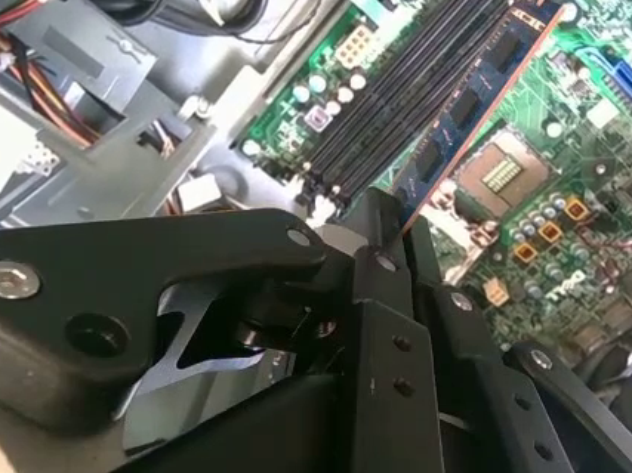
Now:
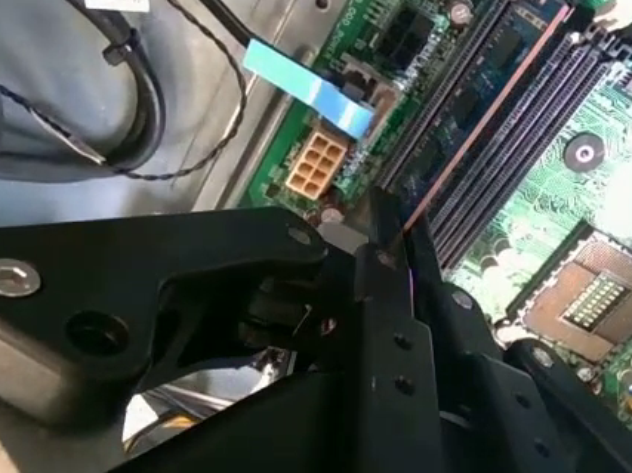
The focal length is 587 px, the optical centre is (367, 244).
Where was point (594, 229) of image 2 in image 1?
[507, 124]
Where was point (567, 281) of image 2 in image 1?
[487, 156]
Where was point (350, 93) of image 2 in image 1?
[384, 6]
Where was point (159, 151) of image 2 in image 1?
[258, 24]
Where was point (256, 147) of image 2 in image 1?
[320, 32]
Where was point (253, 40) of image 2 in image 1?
out of view
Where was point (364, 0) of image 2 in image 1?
out of view
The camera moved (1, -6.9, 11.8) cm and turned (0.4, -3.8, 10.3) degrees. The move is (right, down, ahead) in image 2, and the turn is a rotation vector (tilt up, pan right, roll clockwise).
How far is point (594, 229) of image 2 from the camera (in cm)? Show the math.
In image 1: (507, 124)
Lens distortion: small
Without the rotation = (507, 124) rotated by (-0.4, 3.8, -10.3) degrees = (524, 99)
Parallax in y = 99 - 229 = -130 px
Pixels from centre = 99 - 244 = -145 px
Depth = (focal length * move down - pixels from centre * move ahead) / parallax = (587 * (-6.9) - (-145) * 11.8) / (-130) = (-4050.3 - (-1711)) / (-130) = -2339.3 / (-130) = 18.0 cm
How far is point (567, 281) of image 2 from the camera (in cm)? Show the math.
In image 1: (487, 156)
Lens distortion: small
Without the rotation = (487, 156) rotated by (-0.4, 3.8, -10.3) degrees = (510, 135)
Parallax in y = 135 - 281 = -146 px
Pixels from centre = 135 - 244 = -109 px
Depth = (focal length * move down - pixels from centre * move ahead) / parallax = (587 * (-6.9) - (-109) * 11.8) / (-146) = (-4050.3 - (-1286.2)) / (-146) = -2764.1 / (-146) = 18.9 cm
